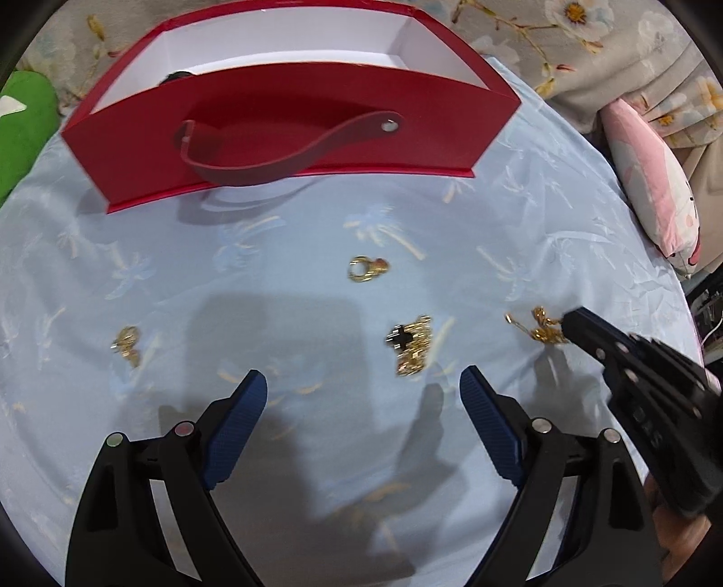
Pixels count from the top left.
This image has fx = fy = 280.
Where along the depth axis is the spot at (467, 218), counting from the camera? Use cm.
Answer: 19.9 cm.
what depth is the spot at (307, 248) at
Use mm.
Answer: 161 mm.
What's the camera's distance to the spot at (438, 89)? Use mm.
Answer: 134 mm.
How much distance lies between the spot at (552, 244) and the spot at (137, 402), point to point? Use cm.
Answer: 32.8 cm.
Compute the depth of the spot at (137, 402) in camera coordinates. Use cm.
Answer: 10.1 cm.
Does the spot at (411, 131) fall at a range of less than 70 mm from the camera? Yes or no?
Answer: No.
